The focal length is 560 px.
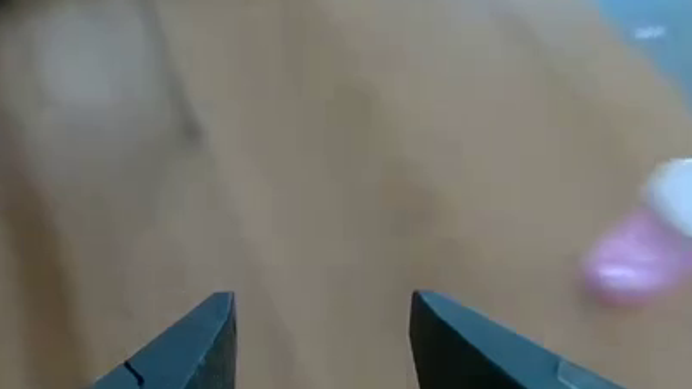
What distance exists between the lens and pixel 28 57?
45.5cm

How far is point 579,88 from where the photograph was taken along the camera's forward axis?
0.851 ft

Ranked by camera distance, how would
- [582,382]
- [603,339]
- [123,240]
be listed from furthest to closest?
[123,240], [603,339], [582,382]

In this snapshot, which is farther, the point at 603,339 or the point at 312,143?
the point at 312,143

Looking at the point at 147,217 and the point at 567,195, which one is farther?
the point at 147,217

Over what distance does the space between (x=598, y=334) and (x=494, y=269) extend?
0.135ft

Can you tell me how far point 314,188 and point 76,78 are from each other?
314mm

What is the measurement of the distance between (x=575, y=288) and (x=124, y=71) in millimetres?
381

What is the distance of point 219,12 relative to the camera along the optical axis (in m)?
0.278

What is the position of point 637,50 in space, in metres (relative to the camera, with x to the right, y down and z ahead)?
(0.130, -0.064, 0.270)

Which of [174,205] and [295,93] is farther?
[174,205]

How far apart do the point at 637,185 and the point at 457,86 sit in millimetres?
83

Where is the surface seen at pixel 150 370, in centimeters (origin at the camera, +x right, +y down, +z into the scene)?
(-2.5, 2.2, 6.8)

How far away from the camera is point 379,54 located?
10.49 inches

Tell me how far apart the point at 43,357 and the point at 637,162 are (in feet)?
1.132

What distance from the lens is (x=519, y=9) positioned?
0.281m

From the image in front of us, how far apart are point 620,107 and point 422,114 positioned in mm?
84

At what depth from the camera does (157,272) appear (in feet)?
1.196

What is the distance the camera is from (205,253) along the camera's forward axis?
0.372 meters

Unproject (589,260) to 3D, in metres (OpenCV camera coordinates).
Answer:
(0.091, 0.025, 0.222)

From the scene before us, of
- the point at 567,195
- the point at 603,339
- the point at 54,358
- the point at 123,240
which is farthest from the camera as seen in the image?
the point at 123,240

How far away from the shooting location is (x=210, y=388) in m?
0.075

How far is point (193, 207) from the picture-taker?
0.388m
